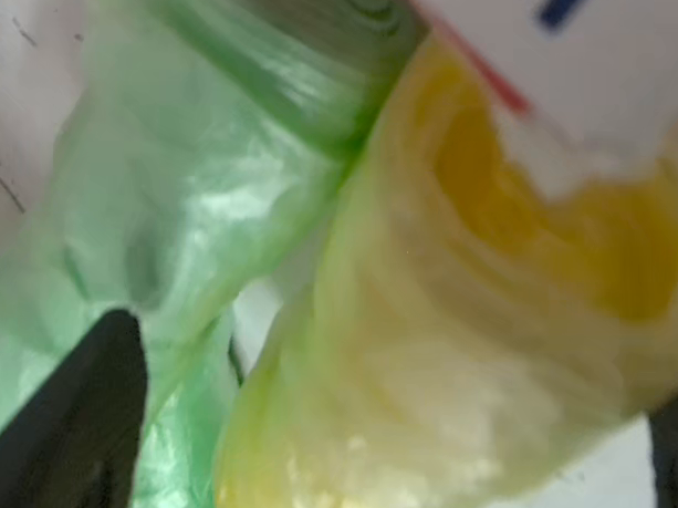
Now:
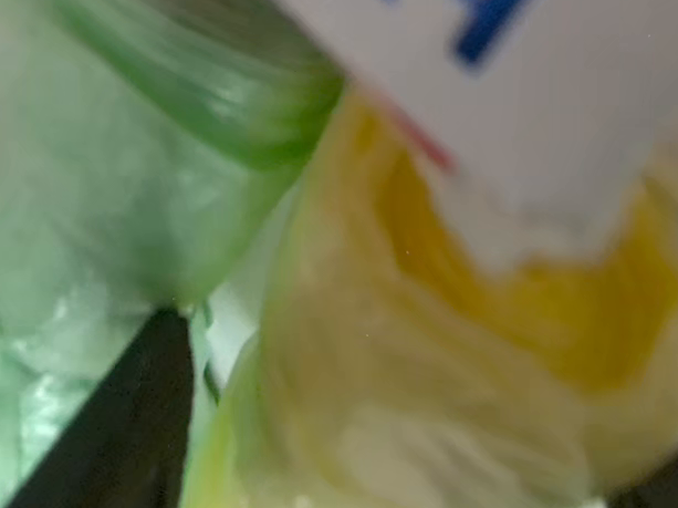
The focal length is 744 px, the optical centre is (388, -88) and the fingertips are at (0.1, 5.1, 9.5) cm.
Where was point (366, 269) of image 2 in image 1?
[426, 225]
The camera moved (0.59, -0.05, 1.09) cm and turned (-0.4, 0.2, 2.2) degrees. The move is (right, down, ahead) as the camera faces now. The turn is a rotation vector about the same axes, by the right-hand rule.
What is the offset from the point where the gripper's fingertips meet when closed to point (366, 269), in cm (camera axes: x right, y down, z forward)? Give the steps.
Match in image 1: (426, 225)
Lens distortion: small
With the camera's turn undone = (426, 225) rotated by (0.4, -0.2, -2.2) degrees = (435, 217)
Disparity in x = 435 - 366 = 69 px
Pixels from centre = 435 - 388 = 47 px
Depth = (focal length * move right - pixels from centre * move ahead) / disparity = (744 * 0.59 - 47 * 1.09) / 69 = (438.96 - 51.23) / 69 = 387.73 / 69 = 5.6 cm
Right of the camera ≈ -0.2 cm
Down from the camera ≈ 2.5 cm
Offset = (right, down, depth) - fingertips = (-0.2, 2.5, 5.6) - (0.1, 5.1, 9.5) = (-0.3, -2.6, -3.9) cm
Between the fingers? no
